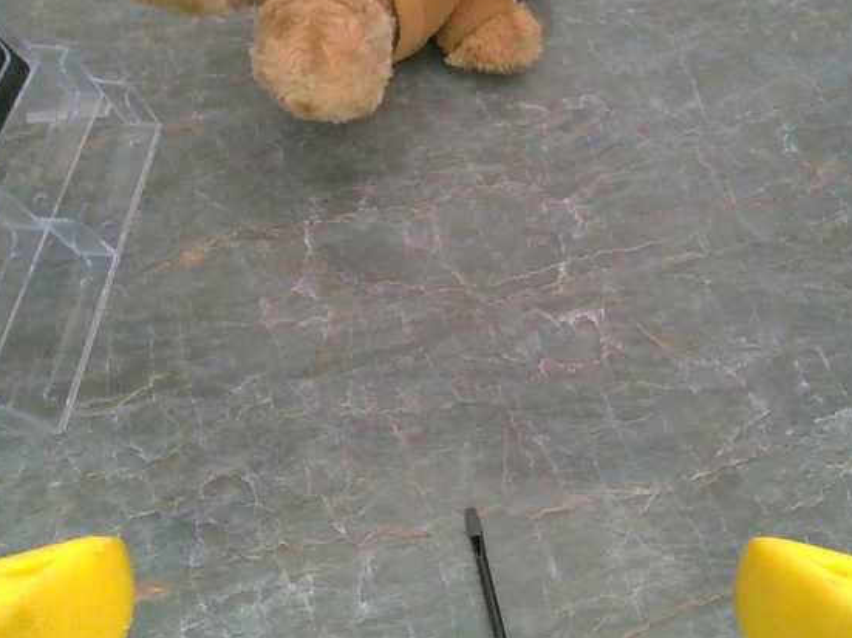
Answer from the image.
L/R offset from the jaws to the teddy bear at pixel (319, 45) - 4.8 cm left
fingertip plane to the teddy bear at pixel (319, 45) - 21.3 cm
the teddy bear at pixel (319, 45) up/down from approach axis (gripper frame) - 7.4 cm up
